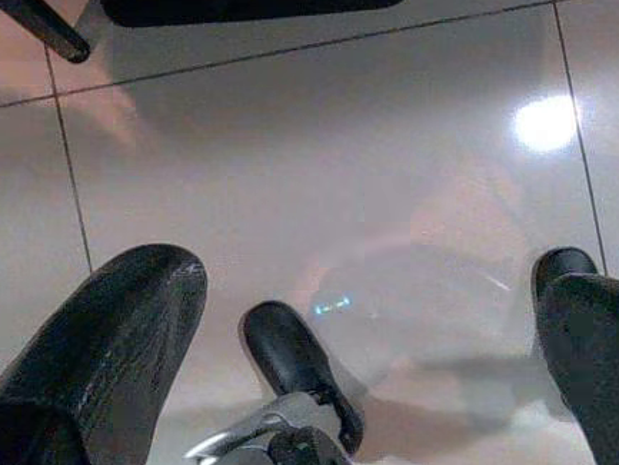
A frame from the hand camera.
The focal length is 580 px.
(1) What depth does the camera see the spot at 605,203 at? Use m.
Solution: 0.654 m
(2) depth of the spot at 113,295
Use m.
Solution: 0.079 m
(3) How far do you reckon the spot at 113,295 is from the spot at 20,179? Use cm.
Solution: 65.5 cm
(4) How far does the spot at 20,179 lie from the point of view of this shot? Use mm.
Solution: 658 mm
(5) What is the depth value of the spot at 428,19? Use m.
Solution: 0.649 m
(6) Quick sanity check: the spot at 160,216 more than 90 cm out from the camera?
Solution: No
